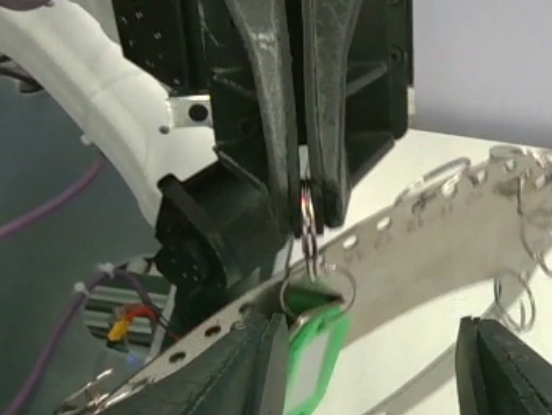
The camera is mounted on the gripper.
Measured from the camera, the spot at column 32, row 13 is 48.8 cm away.
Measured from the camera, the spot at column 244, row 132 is 20.4 cm away.
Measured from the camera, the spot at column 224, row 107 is 20.7 cm away.
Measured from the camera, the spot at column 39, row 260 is 59.4 cm away.
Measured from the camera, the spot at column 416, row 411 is 49.4 cm away.
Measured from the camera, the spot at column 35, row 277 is 58.2 cm away.
